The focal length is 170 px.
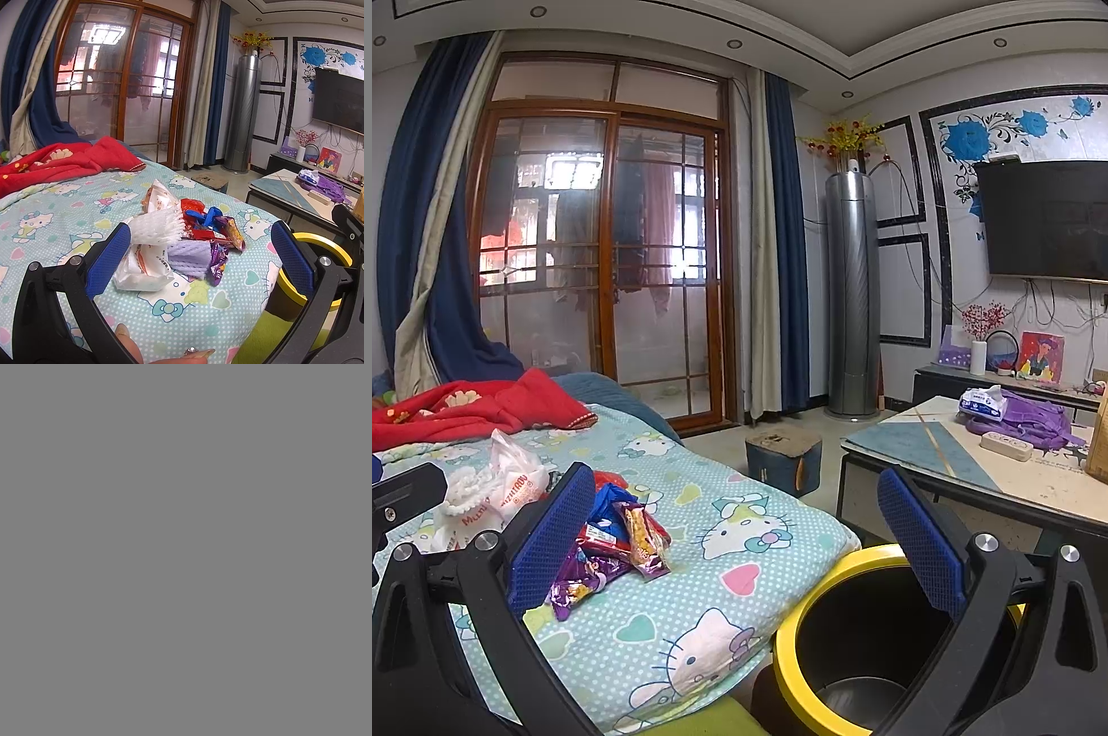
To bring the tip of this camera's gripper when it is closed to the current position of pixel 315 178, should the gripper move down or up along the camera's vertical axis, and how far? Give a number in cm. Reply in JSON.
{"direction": "up", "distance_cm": 5.2}

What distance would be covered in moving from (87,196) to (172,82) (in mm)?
2057

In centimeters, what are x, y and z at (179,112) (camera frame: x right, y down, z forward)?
(-4.5, -94.4, 219.7)

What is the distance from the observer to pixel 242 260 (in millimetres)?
257

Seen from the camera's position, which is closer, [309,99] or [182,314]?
[182,314]

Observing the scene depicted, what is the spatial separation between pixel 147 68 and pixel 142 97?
37.2 centimetres

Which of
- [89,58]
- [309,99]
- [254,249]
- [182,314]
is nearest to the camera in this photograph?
[182,314]

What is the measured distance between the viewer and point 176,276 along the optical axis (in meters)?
0.232

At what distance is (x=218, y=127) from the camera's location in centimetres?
226.3

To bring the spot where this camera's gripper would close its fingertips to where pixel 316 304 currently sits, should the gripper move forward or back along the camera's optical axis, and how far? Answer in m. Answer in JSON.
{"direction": "back", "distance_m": 0.096}

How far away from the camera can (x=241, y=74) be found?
6.688 ft

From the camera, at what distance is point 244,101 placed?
213.4 centimetres

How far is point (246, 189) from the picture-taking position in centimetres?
198.6

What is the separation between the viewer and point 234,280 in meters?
0.223

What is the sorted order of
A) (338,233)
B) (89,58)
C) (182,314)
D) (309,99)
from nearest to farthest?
(182,314) → (338,233) → (89,58) → (309,99)

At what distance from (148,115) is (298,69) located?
2226 millimetres

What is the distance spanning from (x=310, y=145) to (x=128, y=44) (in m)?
2.564

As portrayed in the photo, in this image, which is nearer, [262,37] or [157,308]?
[157,308]

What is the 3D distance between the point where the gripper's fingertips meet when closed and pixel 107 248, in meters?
0.072

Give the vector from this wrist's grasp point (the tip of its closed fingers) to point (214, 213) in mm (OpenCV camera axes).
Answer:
(47, 26, 177)

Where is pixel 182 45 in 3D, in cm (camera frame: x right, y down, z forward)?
(-4.1, -182.3, 179.4)

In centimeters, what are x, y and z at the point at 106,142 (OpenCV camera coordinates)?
(-28.4, -14.3, 59.2)

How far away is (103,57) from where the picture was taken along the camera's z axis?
134.9cm

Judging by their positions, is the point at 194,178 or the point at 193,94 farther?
the point at 193,94

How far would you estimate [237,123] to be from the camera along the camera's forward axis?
7.501ft

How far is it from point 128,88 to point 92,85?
43.9cm

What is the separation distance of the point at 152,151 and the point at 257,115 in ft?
5.476
